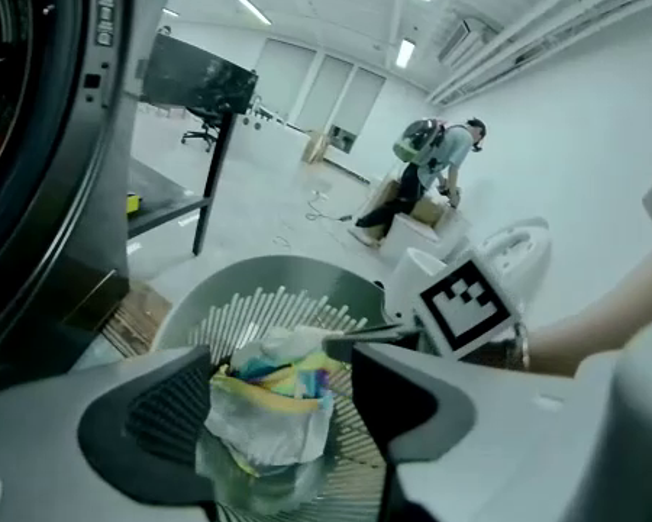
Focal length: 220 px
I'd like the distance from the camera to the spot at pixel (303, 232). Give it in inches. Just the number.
69.4

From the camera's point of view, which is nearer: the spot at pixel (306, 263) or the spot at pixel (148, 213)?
spot at pixel (306, 263)

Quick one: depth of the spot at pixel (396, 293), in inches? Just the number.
53.7

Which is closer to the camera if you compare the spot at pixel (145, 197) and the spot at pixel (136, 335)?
spot at pixel (136, 335)

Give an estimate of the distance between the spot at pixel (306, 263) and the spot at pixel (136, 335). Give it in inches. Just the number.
16.0

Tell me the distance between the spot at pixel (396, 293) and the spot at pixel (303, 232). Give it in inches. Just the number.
33.7

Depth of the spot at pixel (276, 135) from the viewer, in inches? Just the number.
101.8

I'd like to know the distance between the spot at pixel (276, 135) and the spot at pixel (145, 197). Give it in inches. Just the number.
97.4

